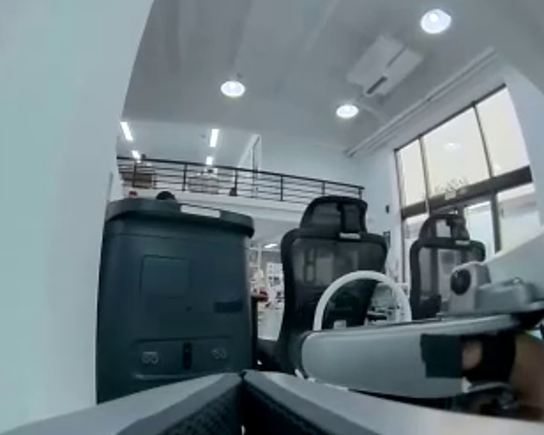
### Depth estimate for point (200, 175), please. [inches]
247.4 in.

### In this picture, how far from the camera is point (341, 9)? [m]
4.054 m.

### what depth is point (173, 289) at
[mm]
744 mm.

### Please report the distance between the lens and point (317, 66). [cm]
526.9 cm.

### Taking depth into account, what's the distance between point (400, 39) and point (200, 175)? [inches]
201.0 in.

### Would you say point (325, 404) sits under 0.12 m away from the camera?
Yes.

